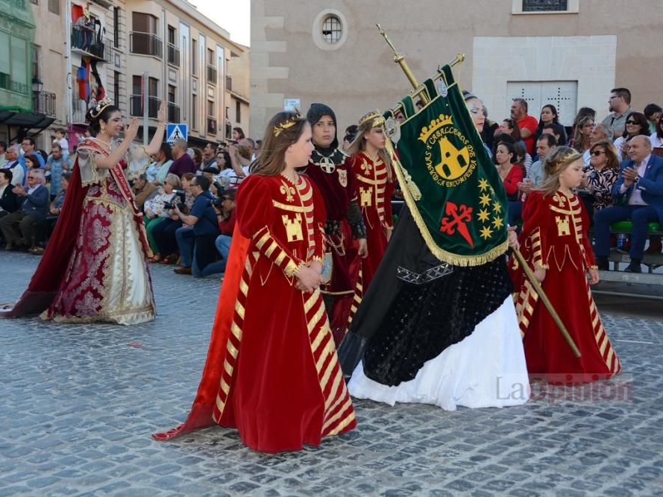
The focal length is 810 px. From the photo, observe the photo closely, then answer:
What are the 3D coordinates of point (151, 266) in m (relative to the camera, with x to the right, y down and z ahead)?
(-2.92, 0.29, 13.14)

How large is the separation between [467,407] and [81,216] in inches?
179

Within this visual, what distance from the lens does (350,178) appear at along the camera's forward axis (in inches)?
235

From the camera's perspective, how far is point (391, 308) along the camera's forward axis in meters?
5.03

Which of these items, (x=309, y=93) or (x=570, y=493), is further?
(x=309, y=93)

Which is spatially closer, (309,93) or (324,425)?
(324,425)

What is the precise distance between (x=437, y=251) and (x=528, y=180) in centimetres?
509

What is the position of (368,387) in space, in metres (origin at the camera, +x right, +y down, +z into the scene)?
(0.24, 0.87, 5.10)

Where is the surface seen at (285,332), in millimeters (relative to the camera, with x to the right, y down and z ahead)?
(-235, 428, 4114)

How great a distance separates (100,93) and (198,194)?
2707 cm

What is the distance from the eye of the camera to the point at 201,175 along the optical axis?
12.3 m

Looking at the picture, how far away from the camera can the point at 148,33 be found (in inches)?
1713

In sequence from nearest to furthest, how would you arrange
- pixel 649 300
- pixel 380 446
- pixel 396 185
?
pixel 380 446 < pixel 396 185 < pixel 649 300

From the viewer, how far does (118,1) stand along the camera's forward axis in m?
41.8

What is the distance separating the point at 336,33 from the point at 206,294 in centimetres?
1073

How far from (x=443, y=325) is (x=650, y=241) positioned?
5302 mm

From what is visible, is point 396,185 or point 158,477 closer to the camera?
point 158,477

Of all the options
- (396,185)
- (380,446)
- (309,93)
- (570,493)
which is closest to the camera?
(570,493)

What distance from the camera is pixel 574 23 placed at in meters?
17.7

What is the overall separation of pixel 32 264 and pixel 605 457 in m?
11.3

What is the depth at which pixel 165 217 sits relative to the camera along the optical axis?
13.3 m

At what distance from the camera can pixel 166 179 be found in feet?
43.8

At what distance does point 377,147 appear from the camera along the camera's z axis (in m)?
6.35
